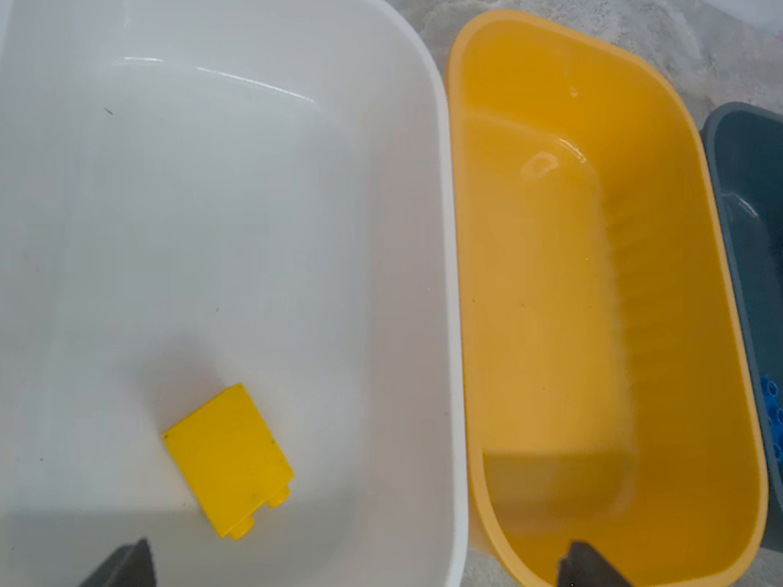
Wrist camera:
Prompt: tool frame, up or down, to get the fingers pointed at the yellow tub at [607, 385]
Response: down

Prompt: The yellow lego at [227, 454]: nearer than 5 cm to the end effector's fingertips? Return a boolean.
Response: false

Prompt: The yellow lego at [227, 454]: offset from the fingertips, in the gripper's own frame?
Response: 4.4 cm left, 4.5 cm down, 7.4 cm forward

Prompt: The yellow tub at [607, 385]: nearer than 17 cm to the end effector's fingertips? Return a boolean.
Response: false

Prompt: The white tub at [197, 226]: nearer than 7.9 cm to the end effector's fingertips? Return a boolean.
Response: false

